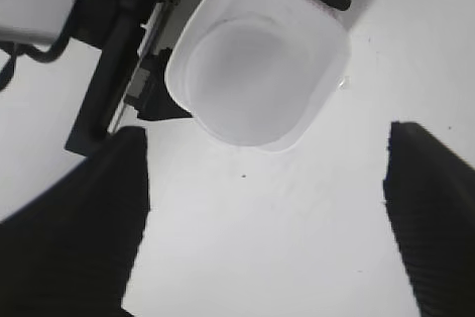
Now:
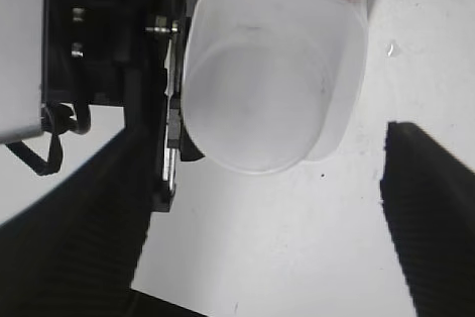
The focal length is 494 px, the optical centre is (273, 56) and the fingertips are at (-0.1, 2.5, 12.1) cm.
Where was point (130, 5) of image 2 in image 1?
out of view
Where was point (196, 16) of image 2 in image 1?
out of view
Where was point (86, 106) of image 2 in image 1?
[68, 38]
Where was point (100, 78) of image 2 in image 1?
[93, 15]
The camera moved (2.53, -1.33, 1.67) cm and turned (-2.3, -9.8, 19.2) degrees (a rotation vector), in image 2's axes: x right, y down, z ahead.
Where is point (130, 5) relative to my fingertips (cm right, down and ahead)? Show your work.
Match in image 1: out of view, so can't triangulate
Estimated depth ≈ 17.2 cm
Right of the camera = (x − centre x) × depth ÷ focal length = (130 − 273) × 17.2 ÷ 494 = -5.0 cm
Down from the camera = (y − centre y) × depth ÷ focal length = (5 − 56) × 17.2 ÷ 494 = -1.8 cm
Offset = (right, down, depth) − fingertips = (-5.0, -1.8, 17.2) − (-0.1, 2.5, 12.1) = (-4.9, -4.3, 5.1) cm
Between the fingers? no
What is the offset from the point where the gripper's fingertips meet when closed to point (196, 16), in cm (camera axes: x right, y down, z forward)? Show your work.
Match in image 1: out of view, so can't triangulate
Estimated depth ≈ 16.0 cm
Right of the camera = (x − centre x) × depth ÷ focal length = (196 − 273) × 16.0 ÷ 494 = -2.5 cm
Down from the camera = (y − centre y) × depth ÷ focal length = (16 − 56) × 16.0 ÷ 494 = -1.3 cm
Offset = (right, down, depth) − fingertips = (-2.5, -1.3, 16.0) − (-0.1, 2.5, 12.1) = (-2.4, -3.8, 3.9) cm
Between the fingers? no
